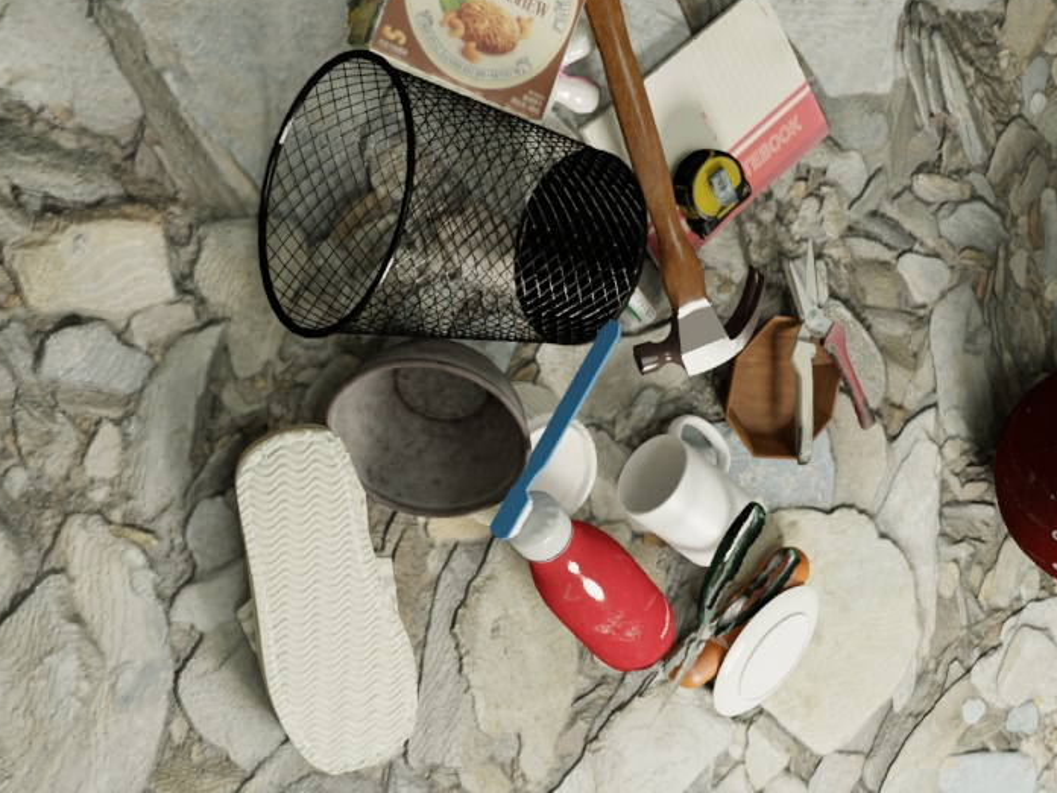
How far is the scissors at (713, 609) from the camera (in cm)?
112.0
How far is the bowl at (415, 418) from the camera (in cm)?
98.4
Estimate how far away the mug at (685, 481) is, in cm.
114.9
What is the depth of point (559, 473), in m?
1.025
